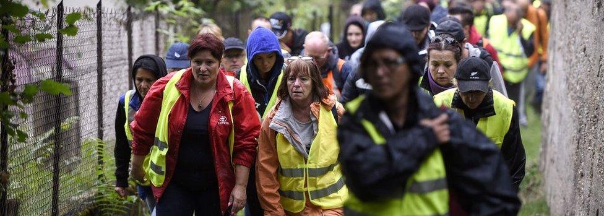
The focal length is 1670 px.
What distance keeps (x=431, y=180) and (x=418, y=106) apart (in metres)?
0.32

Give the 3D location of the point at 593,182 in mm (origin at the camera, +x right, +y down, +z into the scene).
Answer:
(1987, 507, 11406)

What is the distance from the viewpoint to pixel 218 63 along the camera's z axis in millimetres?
11289

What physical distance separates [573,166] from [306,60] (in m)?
3.18

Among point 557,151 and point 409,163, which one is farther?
point 557,151

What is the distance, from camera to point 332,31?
1198 inches

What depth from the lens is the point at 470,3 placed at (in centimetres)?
2647

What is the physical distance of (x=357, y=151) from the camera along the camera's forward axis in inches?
261

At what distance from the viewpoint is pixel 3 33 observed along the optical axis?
32.1 ft

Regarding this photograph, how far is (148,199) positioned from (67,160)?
934mm

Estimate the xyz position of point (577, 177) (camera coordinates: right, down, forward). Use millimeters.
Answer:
(2155, 543, 13094)

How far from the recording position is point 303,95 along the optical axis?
11.2 meters

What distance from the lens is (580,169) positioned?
12812 mm

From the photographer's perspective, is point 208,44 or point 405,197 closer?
point 405,197

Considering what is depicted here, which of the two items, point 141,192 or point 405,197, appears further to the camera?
point 141,192

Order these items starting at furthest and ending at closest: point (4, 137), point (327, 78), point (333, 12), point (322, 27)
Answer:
point (333, 12) → point (322, 27) → point (327, 78) → point (4, 137)

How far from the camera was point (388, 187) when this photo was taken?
6.62m

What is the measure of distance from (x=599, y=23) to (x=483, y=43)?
5364 mm

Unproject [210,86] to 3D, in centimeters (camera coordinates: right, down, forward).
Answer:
(-62, -14, 1123)

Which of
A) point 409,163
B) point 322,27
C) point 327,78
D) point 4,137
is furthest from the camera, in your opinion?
point 322,27

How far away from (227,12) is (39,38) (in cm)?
1934

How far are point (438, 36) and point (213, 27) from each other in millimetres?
5514

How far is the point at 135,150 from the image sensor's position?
11.5 m
